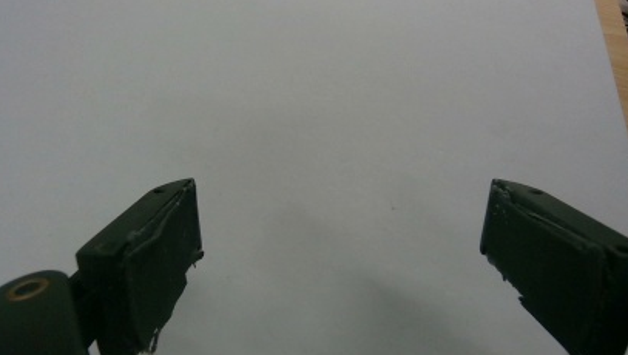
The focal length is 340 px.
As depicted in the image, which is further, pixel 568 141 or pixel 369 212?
pixel 568 141

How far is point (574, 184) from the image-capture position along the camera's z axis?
16.7 centimetres

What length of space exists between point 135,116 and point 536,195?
0.169 meters

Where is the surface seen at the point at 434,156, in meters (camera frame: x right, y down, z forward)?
(0.061, -0.011, 0.169)

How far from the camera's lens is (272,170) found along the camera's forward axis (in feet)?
0.514

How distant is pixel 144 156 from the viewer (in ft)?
0.503

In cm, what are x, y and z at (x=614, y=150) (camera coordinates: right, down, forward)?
(16.1, -1.4, 17.9)

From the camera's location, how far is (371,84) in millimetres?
192

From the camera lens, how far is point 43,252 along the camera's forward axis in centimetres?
12.6

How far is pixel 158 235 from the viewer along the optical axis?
70 millimetres

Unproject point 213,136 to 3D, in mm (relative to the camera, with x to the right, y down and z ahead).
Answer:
(-49, -20, 163)

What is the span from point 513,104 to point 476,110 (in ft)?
0.081

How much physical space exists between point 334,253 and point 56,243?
109 millimetres

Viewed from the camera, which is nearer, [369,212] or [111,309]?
[111,309]

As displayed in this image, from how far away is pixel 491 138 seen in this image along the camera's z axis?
178 mm

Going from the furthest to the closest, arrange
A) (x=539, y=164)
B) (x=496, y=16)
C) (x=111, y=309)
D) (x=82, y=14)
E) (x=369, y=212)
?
1. (x=496, y=16)
2. (x=82, y=14)
3. (x=539, y=164)
4. (x=369, y=212)
5. (x=111, y=309)

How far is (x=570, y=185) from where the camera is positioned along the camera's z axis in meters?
0.166

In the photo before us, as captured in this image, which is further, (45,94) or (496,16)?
(496,16)

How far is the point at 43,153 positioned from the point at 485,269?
0.200m

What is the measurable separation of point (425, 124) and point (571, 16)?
172 mm

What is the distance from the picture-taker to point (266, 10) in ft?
0.728

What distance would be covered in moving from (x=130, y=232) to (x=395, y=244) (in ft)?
0.352

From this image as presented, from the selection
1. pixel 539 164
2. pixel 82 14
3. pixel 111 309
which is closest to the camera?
pixel 111 309
